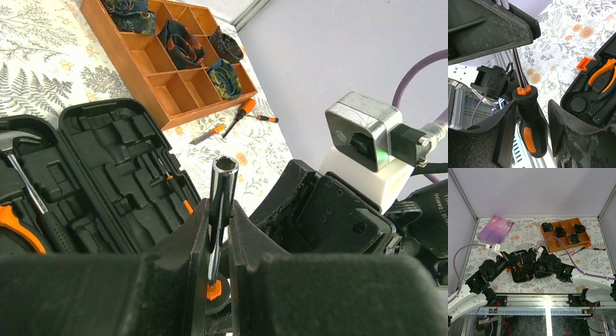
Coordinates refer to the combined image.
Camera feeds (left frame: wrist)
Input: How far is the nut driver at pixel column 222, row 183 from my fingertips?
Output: Approx. 47 mm.
